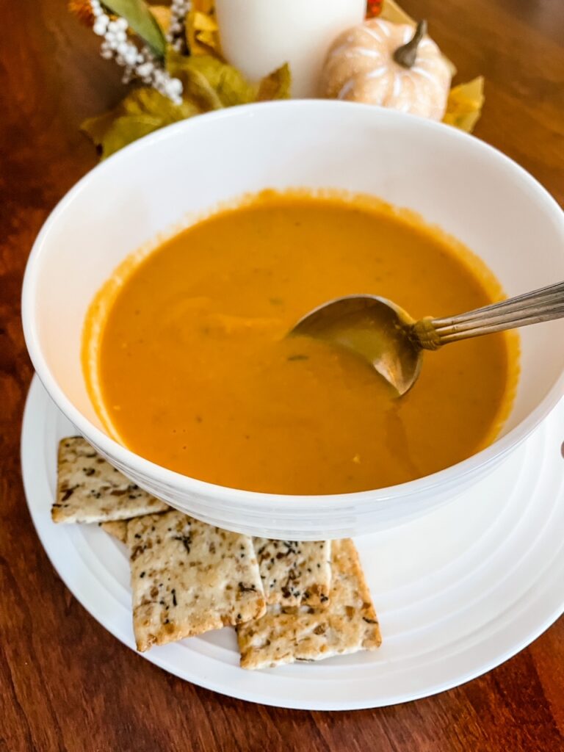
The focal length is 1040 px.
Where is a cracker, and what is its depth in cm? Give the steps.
Location: (316, 623)
Endpoints: (241, 664), (368, 590)
Size in pixels = √((368 - 241)² + (664 - 590)²) = 147 px
Real size ≈ 4.6 cm
Depth = focal length · real size / size in pixels = 1040 · 4.6 / 147 = 32.5 cm
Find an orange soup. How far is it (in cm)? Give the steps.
Location: (274, 384)
Endpoints: (84, 348), (514, 354)
Size in pixels = √((514 - 84)² + (354 - 348)²) = 430 px
Real size ≈ 16.2 cm
Depth = focal length · real size / size in pixels = 1040 · 16.2 / 430 = 39.2 cm
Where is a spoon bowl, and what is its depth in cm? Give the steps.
Location: (369, 335)
Endpoints: (315, 308), (420, 363)
Size in pixels = √((420 - 315)² + (363 - 308)²) = 119 px
Real size ≈ 4.4 cm
Depth = focal length · real size / size in pixels = 1040 · 4.4 / 119 = 38.5 cm
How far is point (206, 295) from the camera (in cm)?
41.6
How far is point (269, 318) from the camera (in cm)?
40.5
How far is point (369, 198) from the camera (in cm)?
43.7
